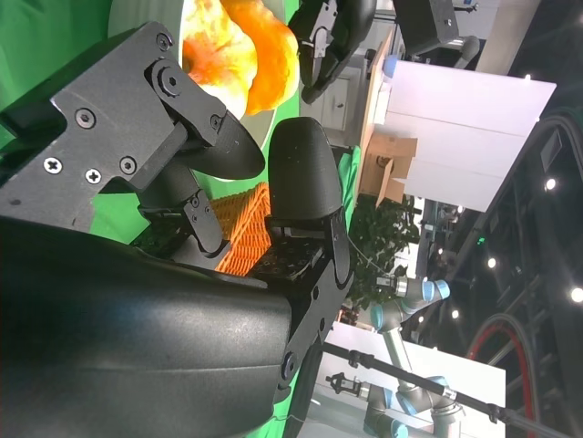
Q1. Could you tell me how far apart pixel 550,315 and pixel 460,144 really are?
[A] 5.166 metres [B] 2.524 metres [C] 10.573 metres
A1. [B]

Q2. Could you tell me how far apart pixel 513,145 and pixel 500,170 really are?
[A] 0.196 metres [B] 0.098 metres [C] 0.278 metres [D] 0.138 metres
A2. [A]

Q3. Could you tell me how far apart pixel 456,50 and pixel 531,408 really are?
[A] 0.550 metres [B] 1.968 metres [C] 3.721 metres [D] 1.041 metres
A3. [C]

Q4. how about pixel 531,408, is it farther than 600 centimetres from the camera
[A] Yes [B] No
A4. [B]

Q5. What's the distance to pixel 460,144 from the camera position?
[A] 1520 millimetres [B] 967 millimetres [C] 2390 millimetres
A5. [C]

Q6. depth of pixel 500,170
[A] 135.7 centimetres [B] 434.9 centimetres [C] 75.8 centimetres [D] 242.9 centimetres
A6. [D]

